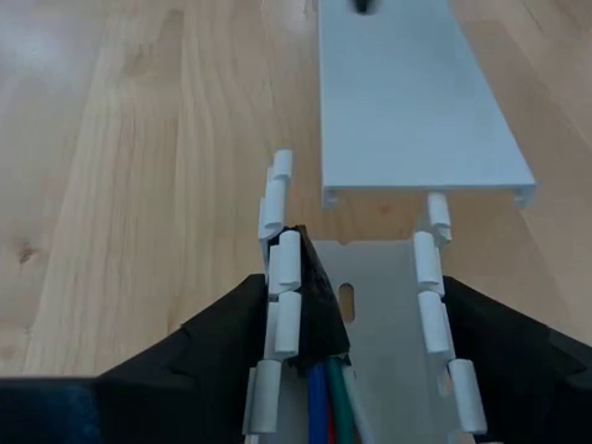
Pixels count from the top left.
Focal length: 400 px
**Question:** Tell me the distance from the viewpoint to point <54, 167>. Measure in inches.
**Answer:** The depth is 6.3 inches.

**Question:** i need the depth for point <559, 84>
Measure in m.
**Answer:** Point <559, 84> sits about 0.171 meters away.

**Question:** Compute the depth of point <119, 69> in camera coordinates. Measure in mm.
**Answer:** Maybe 190 millimeters.

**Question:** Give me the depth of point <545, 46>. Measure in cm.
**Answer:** Close to 18.5 centimeters.

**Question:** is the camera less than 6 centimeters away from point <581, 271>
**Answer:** no

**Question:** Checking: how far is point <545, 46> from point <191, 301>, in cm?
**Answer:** That's roughly 19.8 centimeters.

